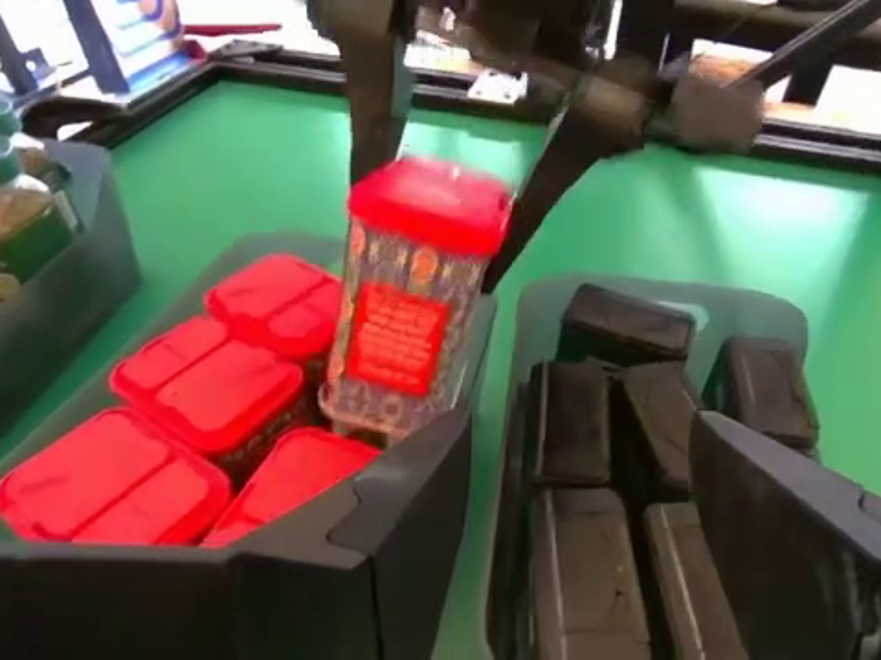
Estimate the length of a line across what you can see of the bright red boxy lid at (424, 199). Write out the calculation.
Physical size ≈ 4.9 cm
Edge pixels: (362, 181), (506, 224)
Apparent size = √((506 - 362)² + (224 - 181)²) = 150 px
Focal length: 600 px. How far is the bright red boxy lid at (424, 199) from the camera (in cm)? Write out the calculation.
Depth = focal length × physical size / apparent size = 600 × 4.9 / 150 = 19.6 cm
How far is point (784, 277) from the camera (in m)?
0.445
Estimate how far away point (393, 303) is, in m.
0.202
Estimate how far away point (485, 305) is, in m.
0.298
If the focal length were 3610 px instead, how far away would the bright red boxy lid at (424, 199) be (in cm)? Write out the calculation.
Depth = focal length × physical size / apparent size = 3610 × 4.9 / 150 = 117.9 cm
